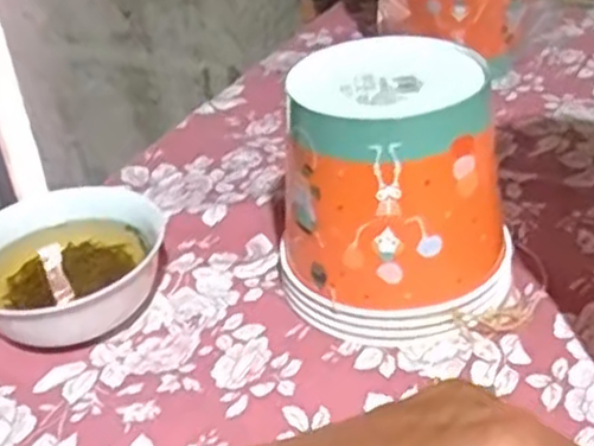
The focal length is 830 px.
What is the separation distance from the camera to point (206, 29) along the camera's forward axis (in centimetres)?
118.0

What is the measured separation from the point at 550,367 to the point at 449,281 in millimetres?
81

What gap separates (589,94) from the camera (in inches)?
32.73

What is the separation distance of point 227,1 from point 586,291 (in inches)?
28.50

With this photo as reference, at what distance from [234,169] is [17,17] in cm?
71.7

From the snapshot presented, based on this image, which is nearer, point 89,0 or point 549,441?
point 549,441

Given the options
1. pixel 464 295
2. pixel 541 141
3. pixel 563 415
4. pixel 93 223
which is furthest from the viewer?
pixel 541 141

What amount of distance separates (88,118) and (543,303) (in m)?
0.965

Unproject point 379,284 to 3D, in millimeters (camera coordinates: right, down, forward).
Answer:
(53, 39, 536)

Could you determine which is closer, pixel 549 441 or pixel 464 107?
pixel 549 441

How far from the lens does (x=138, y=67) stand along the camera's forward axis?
1257 mm

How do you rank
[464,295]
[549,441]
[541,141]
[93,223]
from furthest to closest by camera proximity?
[541,141] → [93,223] → [464,295] → [549,441]

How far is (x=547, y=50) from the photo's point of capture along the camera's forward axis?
91.2 centimetres

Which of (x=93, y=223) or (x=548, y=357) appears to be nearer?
(x=548, y=357)

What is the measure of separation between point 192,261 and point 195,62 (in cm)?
63.4

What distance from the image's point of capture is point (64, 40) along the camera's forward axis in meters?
1.285

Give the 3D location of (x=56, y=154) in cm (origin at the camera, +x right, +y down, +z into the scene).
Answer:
(-42.0, -11.9, 144.4)

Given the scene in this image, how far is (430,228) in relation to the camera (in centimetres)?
51.8

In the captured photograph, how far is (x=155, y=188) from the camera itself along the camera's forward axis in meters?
0.759

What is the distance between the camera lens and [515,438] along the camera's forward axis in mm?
210

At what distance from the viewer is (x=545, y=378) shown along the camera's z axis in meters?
0.515

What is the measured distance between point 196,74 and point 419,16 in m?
0.472

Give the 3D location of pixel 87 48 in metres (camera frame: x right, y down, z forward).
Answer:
(-0.327, -0.272, 1.289)
